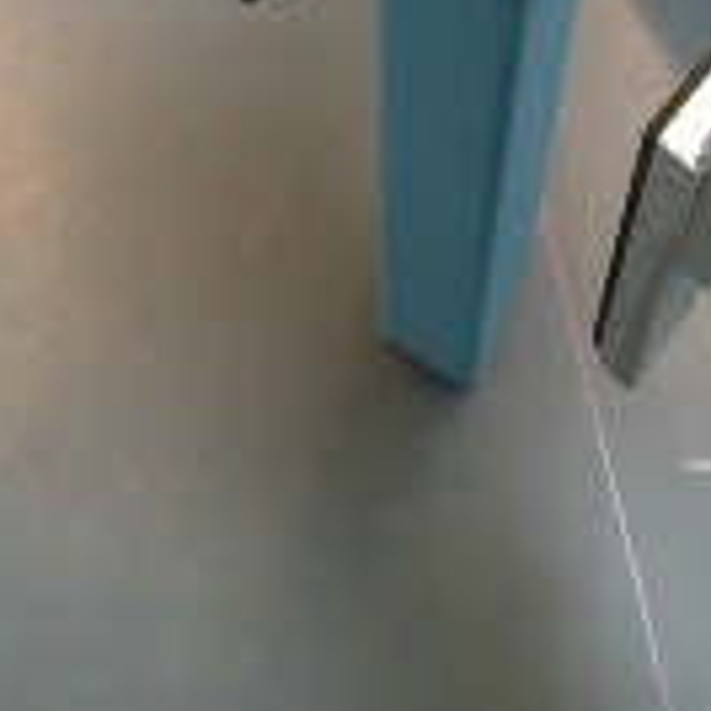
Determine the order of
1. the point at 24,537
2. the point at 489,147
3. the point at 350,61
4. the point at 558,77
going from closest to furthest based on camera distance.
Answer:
the point at 489,147
the point at 558,77
the point at 24,537
the point at 350,61

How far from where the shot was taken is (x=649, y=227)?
0.390 feet

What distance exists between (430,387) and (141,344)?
70 millimetres

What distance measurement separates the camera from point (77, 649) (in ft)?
0.58

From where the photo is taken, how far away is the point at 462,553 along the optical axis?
0.18m

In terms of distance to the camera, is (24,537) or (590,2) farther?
(590,2)

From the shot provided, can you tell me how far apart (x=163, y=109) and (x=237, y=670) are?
119mm

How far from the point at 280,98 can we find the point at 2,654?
12.5 cm

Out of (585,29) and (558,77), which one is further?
(585,29)

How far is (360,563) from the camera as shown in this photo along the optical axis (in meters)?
0.18

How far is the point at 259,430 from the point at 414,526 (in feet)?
0.13

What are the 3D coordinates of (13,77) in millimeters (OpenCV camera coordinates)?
(-98, -60, 239)

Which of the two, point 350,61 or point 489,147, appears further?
point 350,61

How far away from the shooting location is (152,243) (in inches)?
8.49

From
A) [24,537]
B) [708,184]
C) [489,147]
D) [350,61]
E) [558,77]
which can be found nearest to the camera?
[708,184]

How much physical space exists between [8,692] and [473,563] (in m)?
0.10

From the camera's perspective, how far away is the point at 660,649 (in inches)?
6.81

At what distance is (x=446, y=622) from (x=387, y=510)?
0.02 meters

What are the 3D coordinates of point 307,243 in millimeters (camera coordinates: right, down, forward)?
(-12, -22, 214)

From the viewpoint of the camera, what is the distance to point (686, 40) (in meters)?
0.24

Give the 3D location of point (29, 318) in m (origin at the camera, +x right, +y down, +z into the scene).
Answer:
(-0.080, -0.007, 0.208)

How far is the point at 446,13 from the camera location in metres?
0.13

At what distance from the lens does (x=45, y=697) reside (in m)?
0.17
